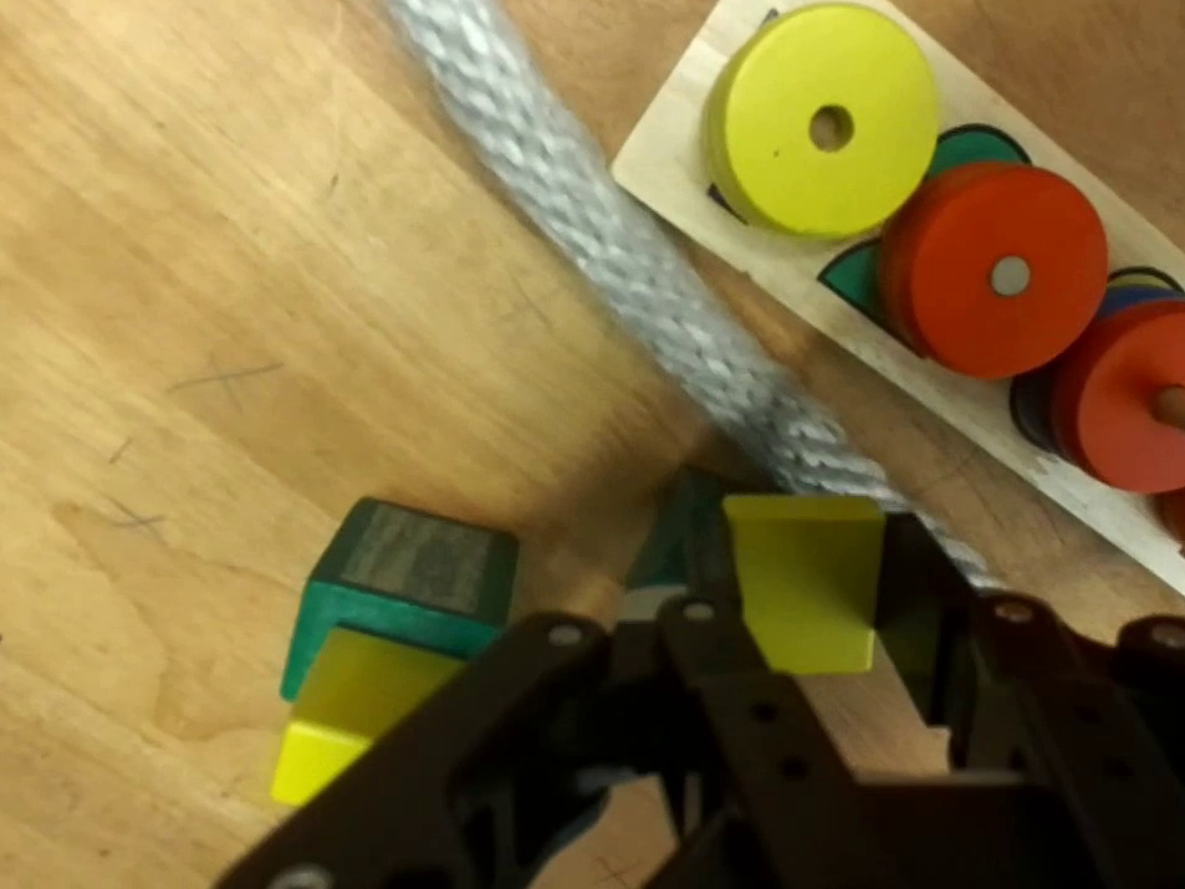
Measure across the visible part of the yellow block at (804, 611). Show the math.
Actual span ≈ 3.3 cm
Endpoints: (804, 496), (804, 673)
Apparent span = 673 − 496 = 177 px
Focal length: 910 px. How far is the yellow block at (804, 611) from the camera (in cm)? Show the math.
Distance from the camera = focal length × actual span ÷ apparent span = 910 × 3.3 ÷ 177 = 17.0 cm
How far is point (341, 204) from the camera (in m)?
0.178
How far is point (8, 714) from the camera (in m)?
0.213
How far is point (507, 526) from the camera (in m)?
0.203
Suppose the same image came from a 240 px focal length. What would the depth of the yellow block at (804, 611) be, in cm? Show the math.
Distance from the camera = focal length × actual span ÷ apparent span = 240 × 3.3 ÷ 177 = 4.5 cm
